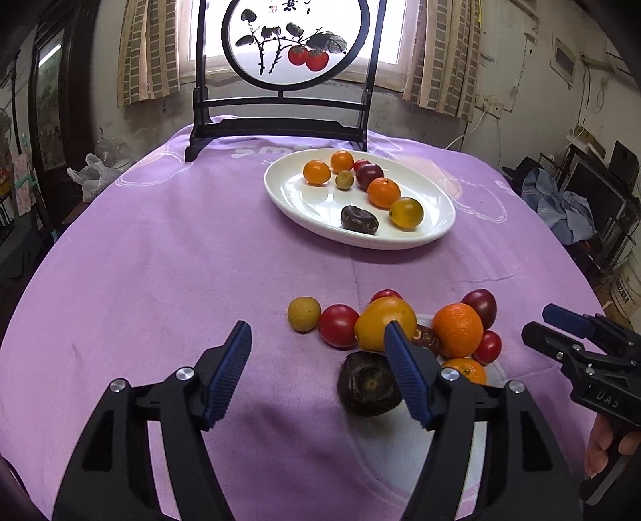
A straight line from the purple cloth at pixel 181,250 to the white plate at pixel 312,206 would be 0.163 metres long.
To fit around the small yellow-brown round fruit at pixel 303,311, the fingers should spread 0.024 metres.
